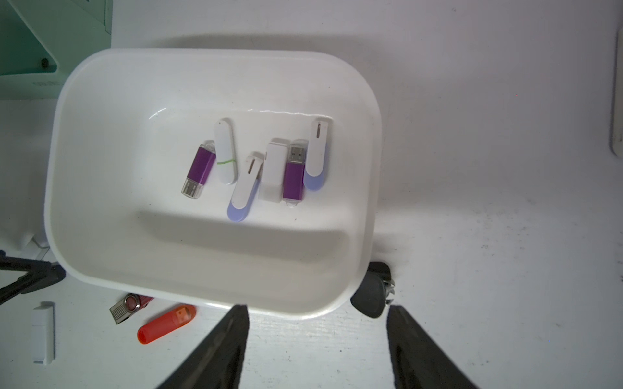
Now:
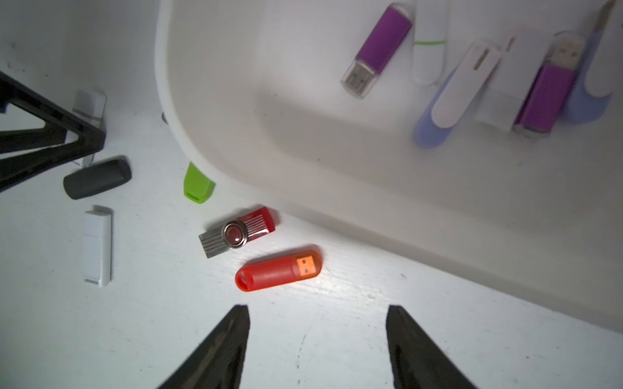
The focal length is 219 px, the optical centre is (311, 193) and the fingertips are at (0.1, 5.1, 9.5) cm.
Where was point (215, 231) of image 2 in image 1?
[119, 303]
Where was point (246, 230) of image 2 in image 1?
[139, 298]
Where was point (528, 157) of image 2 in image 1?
[298, 214]
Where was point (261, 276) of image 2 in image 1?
[153, 330]
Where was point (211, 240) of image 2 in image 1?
[117, 310]
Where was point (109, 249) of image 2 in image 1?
[51, 333]
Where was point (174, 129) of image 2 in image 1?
[57, 257]
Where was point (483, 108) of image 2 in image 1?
[261, 193]
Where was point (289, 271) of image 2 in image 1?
[171, 322]
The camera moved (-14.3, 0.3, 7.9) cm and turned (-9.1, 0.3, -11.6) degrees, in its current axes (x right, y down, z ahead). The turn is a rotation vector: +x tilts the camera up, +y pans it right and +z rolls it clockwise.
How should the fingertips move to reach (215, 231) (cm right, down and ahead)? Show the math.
In image 1: (119, 303)
Lens distortion: small
With the camera's turn undone = (119, 303) rotated by (9.1, -0.3, 11.6) degrees = (113, 225)
Shift in x = 113 - 215 = -102 px
Pixels from centre = 113 - 311 = -198 px
Depth = (focal length · move right - pixels from centre · move ahead) / shift = (219 · (-14.3) - (-198) · 7.9) / (-102) = (-3131.7 - (-1564.2)) / (-102) = -1567.5 / (-102) = 15.4 cm
Right of the camera ≈ -6.7 cm
Down from the camera ≈ 2.5 cm
Offset = (right, down, depth) - fingertips = (-6.7, 2.5, 15.4) - (0.1, 5.1, 9.5) = (-6.8, -2.6, 5.9) cm
Between the fingers? no
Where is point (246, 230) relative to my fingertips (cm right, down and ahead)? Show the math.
In image 1: (139, 298)
Lens distortion: small
With the camera's turn undone = (139, 298) rotated by (9.1, -0.3, 11.6) degrees = (132, 224)
Shift in x = 132 - 246 = -114 px
Pixels from centre = 132 - 311 = -179 px
Depth = (focal length · move right - pixels from centre · move ahead) / shift = (219 · (-14.3) - (-179) · 7.9) / (-114) = (-3131.7 - (-1414.1)) / (-114) = -1717.6 / (-114) = 15.1 cm
Right of the camera ≈ -4.5 cm
Down from the camera ≈ 2.4 cm
Offset = (right, down, depth) - fingertips = (-4.5, 2.4, 15.1) - (0.1, 5.1, 9.5) = (-4.6, -2.7, 5.6) cm
Between the fingers? no
